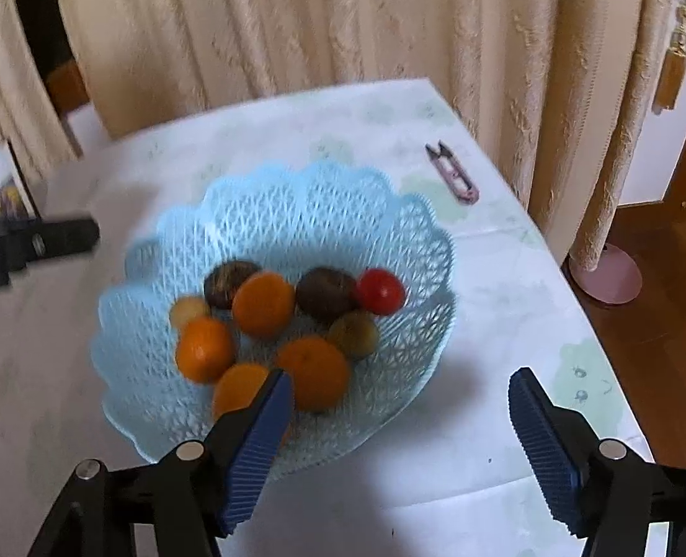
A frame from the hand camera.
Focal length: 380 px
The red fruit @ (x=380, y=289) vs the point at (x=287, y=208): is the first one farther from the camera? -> no
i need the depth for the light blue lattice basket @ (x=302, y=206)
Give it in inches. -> 10.7 in
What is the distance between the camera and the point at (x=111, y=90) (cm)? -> 58.5 cm
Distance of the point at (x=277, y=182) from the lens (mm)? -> 269 mm
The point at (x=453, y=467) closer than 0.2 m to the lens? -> yes
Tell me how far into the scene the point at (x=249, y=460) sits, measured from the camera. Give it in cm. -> 8.2 cm
